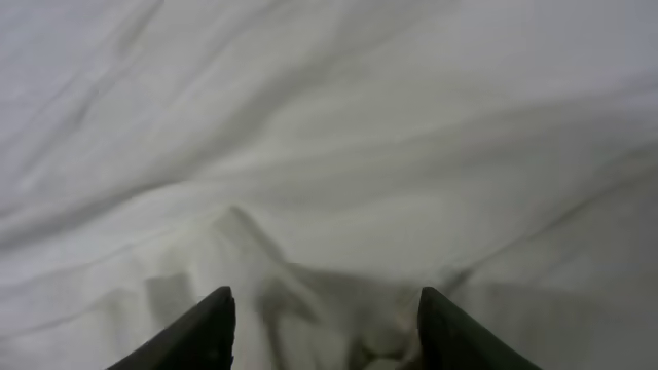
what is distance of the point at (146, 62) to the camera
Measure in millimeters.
155 millimeters.

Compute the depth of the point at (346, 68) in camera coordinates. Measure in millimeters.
142 millimeters.

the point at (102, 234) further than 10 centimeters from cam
Yes.

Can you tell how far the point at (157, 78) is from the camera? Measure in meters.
0.152 meters.

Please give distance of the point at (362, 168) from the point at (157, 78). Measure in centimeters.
10.3 centimeters.

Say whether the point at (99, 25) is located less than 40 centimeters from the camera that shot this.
Yes.

